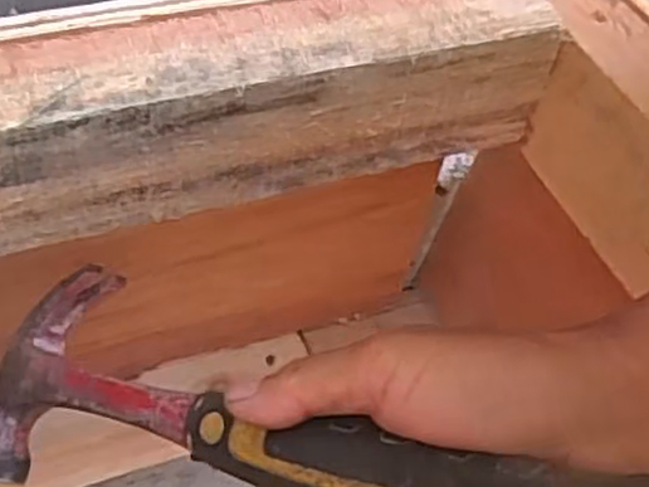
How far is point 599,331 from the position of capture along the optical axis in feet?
0.855

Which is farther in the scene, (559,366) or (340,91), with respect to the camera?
(340,91)

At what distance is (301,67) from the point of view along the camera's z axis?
33.6cm

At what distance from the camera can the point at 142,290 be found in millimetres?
472

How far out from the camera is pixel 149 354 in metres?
0.519

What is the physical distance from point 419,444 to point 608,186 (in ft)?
0.572

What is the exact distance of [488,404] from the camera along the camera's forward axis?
25.0cm

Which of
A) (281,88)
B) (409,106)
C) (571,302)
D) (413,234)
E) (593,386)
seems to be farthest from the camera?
(413,234)

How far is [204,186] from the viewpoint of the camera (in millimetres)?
358

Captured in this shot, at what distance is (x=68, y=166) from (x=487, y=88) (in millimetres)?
189

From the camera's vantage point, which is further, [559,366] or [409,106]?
[409,106]

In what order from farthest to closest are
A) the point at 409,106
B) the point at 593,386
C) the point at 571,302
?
the point at 571,302 > the point at 409,106 > the point at 593,386

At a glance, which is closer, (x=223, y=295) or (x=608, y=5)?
(x=608, y=5)

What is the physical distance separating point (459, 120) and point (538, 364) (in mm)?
174

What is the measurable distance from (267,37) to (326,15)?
3.1 cm

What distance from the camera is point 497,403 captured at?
249 millimetres

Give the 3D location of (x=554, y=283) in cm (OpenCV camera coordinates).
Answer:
(12.5, 2.2, 48.6)

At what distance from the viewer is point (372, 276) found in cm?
56.9

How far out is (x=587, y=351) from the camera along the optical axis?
0.832 feet

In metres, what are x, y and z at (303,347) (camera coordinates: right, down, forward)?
(-0.014, 0.069, 0.572)

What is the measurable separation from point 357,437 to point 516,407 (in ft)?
0.173

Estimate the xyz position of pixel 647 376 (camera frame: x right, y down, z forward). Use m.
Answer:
(0.090, 0.037, 0.251)

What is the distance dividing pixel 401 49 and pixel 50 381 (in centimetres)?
20.5
